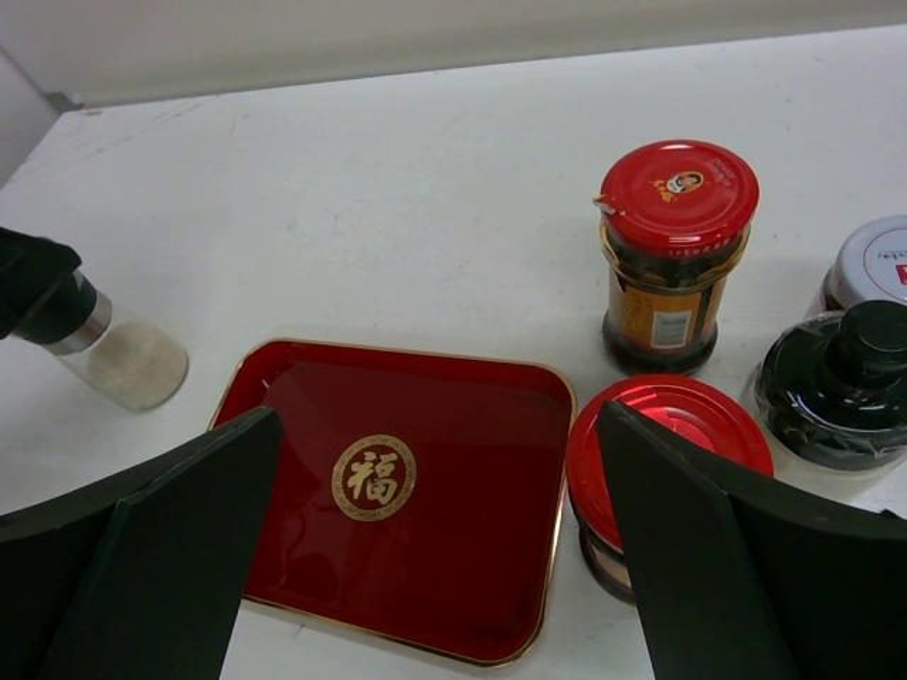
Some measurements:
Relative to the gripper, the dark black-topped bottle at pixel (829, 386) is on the right.
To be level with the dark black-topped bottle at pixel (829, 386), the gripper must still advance 0.037 m.
